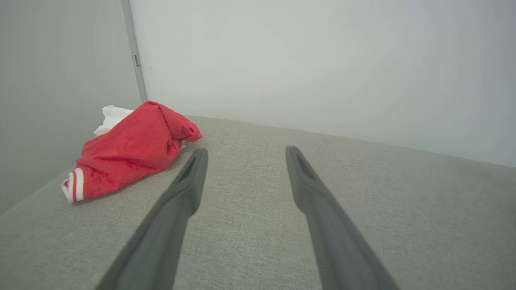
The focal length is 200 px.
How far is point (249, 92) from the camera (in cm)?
66.4
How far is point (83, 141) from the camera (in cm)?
53.5
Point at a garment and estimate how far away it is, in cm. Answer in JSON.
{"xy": [131, 152], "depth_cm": 28.1}
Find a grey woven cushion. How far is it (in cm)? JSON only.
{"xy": [427, 201], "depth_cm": 29.0}
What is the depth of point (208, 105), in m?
0.72
